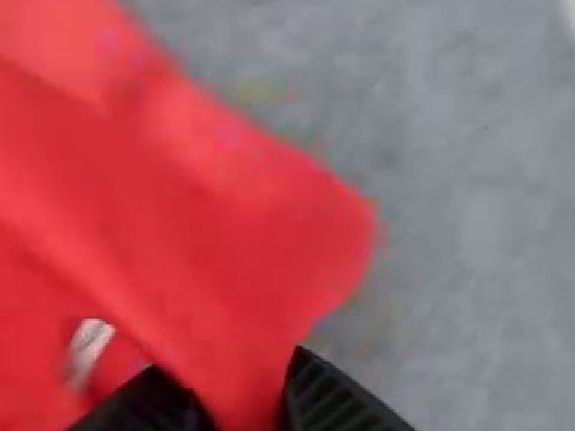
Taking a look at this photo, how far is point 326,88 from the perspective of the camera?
284 mm

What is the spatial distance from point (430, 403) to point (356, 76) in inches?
6.58

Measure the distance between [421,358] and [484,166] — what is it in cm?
10.2

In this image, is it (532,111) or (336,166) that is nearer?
(336,166)

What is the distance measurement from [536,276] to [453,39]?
141 mm

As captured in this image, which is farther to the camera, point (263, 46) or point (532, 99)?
point (532, 99)

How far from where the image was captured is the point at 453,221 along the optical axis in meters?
0.332

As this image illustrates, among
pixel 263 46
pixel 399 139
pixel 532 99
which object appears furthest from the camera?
pixel 532 99

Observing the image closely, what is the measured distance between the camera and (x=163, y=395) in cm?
10.9

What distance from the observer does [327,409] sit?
0.107m

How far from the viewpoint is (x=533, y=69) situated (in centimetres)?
35.0

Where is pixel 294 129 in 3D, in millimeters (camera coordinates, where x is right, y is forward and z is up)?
(3, 278, 36)

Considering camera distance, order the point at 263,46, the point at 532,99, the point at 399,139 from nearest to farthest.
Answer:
the point at 263,46, the point at 399,139, the point at 532,99

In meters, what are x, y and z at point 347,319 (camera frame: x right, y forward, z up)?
(0.027, 0.303, -0.047)

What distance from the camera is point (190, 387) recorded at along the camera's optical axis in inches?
4.53

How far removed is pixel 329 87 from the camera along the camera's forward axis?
0.935ft

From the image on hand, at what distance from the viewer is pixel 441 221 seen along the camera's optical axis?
32.7cm

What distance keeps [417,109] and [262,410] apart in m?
0.218

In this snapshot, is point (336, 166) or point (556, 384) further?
point (556, 384)

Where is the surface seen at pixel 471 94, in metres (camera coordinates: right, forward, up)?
(0.090, 0.328, 0.059)

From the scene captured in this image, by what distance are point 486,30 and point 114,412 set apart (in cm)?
28.6

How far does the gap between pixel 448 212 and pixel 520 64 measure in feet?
0.285

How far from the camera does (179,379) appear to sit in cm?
11.6
